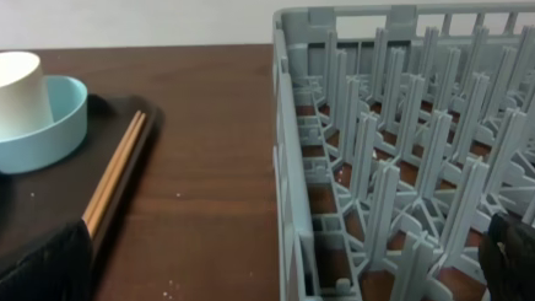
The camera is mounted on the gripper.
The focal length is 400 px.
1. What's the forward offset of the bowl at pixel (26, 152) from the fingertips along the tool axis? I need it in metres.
The bowl at pixel (26, 152) lies ahead of the gripper tips, along the gripper axis, by 0.223 metres.
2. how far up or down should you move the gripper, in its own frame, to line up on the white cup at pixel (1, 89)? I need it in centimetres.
The up/down move of the end effector in its own frame that lines it up with the white cup at pixel (1, 89) is 5.0 centimetres down.
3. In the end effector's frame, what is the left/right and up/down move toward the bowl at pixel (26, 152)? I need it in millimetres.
The alignment correction needed for the bowl at pixel (26, 152) in the gripper's own frame is 223 millimetres left and 109 millimetres down.
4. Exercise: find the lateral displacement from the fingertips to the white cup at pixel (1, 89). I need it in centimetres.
The left-right offset of the white cup at pixel (1, 89) with respect to the end effector is 22.8 centimetres left.
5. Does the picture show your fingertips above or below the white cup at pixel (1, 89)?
The fingertips appear below the white cup at pixel (1, 89) in the picture.
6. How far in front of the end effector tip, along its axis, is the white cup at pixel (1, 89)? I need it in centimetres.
Along where the gripper points, the separation between its tips and the white cup at pixel (1, 89) is 22.5 centimetres.
